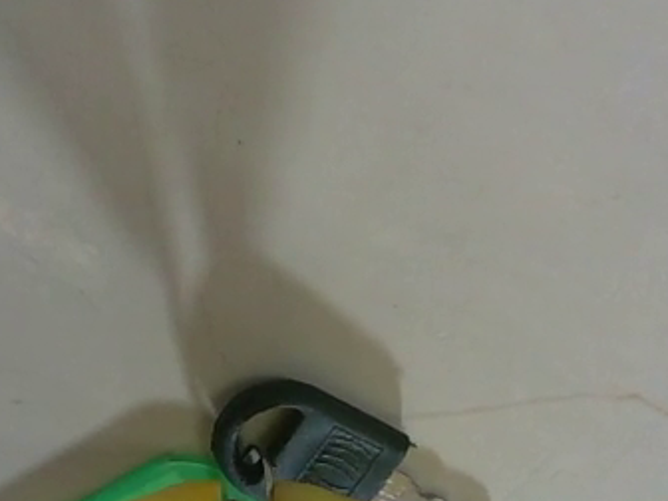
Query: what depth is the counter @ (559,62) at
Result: About 8.8 cm
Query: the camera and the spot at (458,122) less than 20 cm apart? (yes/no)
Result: Yes
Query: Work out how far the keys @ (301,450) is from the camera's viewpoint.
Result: About 9.8 cm
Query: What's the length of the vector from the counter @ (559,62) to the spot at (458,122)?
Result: About 1.2 cm
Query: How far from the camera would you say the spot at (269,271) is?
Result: About 9.4 cm
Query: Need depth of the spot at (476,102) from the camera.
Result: About 8.9 cm
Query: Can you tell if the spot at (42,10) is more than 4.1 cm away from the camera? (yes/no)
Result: Yes
